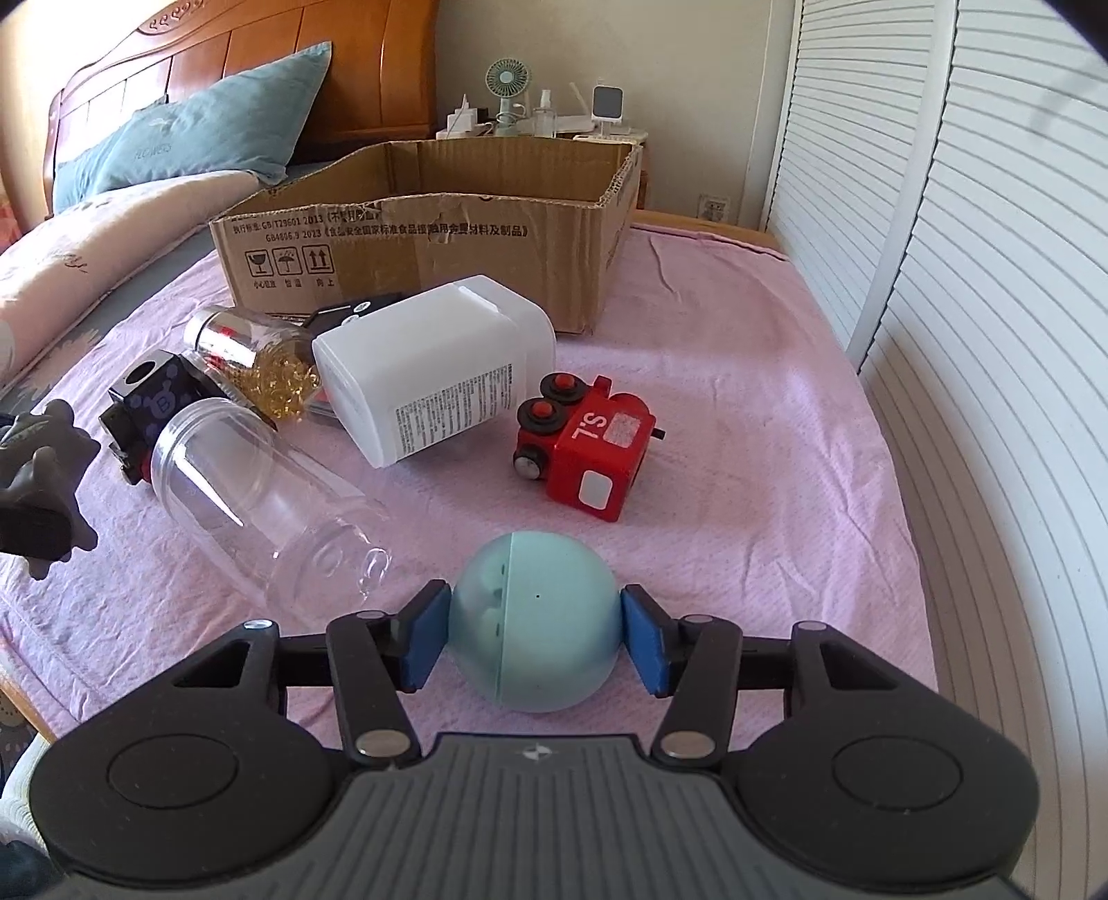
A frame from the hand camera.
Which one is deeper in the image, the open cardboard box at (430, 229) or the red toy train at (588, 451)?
The open cardboard box.
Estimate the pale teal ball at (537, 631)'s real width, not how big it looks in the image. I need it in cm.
4.4 cm.
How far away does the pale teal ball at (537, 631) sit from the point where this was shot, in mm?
116 mm.
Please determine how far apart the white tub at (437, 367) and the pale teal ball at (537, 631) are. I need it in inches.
4.1 in.
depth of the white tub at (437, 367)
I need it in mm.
178 mm.
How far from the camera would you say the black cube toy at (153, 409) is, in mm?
186 mm.
